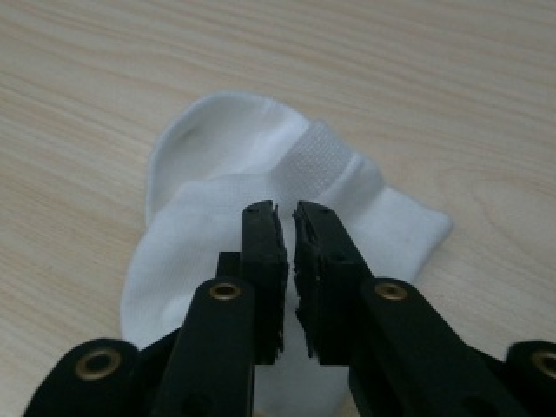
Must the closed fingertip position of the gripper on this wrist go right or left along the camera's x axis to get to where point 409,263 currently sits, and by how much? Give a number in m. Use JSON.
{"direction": "right", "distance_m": 0.036}

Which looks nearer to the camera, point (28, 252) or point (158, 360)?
point (158, 360)

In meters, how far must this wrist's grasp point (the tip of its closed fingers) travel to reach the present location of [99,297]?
0.068

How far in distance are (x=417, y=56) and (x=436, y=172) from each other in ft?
0.204

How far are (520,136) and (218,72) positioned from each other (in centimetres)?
13.1

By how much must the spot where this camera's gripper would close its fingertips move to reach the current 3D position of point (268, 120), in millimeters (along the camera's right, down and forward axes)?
(-4, -33, 3)

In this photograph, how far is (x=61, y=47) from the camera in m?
0.176

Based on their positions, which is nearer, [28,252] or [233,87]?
[28,252]

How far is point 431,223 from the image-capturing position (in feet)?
0.399

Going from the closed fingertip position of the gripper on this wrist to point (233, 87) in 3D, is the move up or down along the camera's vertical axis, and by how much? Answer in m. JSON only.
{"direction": "up", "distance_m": 0.060}

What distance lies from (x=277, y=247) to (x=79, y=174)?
0.357 feet

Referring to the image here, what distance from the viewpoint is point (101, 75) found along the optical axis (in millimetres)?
169

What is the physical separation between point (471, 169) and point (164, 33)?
15.2 cm

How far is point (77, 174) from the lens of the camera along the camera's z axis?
5.77 inches

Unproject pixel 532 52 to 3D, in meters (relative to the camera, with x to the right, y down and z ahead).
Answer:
(0.116, -0.071, 0.180)

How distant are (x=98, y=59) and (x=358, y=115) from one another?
124 mm

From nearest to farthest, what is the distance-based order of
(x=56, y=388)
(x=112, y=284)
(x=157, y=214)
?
(x=56, y=388) < (x=157, y=214) < (x=112, y=284)

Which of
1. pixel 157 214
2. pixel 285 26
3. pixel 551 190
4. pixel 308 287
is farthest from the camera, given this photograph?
pixel 285 26

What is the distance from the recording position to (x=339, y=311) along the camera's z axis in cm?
7.2

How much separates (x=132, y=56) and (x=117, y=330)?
12.6 centimetres

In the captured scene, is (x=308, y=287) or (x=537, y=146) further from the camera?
(x=537, y=146)

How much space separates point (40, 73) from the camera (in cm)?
16.9

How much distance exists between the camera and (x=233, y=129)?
11.5 cm

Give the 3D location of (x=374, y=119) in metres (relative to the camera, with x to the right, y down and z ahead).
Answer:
(0.040, -0.038, 0.162)

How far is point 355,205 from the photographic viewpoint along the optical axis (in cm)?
10.4

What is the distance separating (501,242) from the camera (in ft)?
0.457

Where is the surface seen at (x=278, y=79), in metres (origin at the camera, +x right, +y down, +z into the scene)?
(0.000, -0.058, 0.170)
